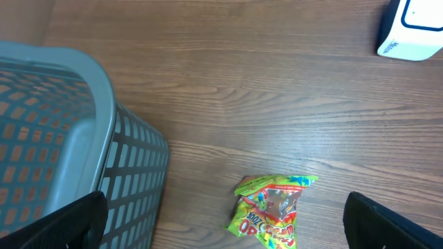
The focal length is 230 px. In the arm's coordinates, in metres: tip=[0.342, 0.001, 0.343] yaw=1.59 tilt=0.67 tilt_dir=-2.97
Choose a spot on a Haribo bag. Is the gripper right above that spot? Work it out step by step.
Haribo bag: at (272, 211)
Going straight down, the gripper lands at: (243, 180)
Offset right in the picture ≈ 0.048 m
Offset up in the picture ≈ -0.053 m
Picture right, in the arm's axes = (cos(yaw), sin(yaw)) = (cos(1.59), sin(1.59)) = (-0.019, 1.000)
Picture up, in the arm's axes = (-sin(yaw), cos(yaw)) = (-1.000, -0.019)
Move = offset right · picture right + offset up · picture up = 0.048 · (-0.019, 1.000) + (-0.053) · (-1.000, -0.019) = (0.052, 0.049) m
New position = tip + move = (0.342, 0.001) + (0.052, 0.049) = (0.394, 0.050) m
Distance to move = √(0.052² + 0.049²) = 0.071 m
Lined up (within 0.02 m)? 0.071 ≥ 0.02, so no
